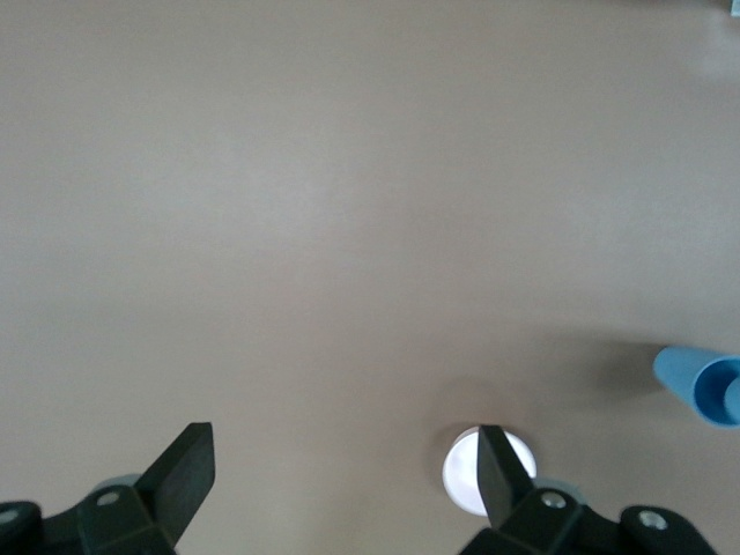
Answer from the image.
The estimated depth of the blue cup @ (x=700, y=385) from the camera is 0.51 meters.
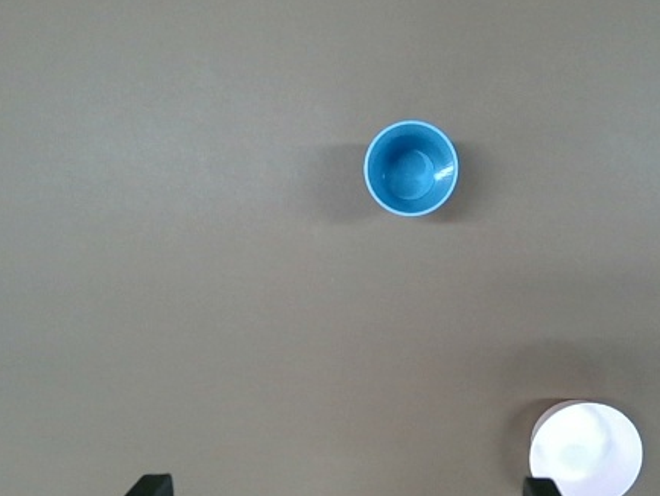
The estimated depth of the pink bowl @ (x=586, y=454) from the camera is 0.61 meters.
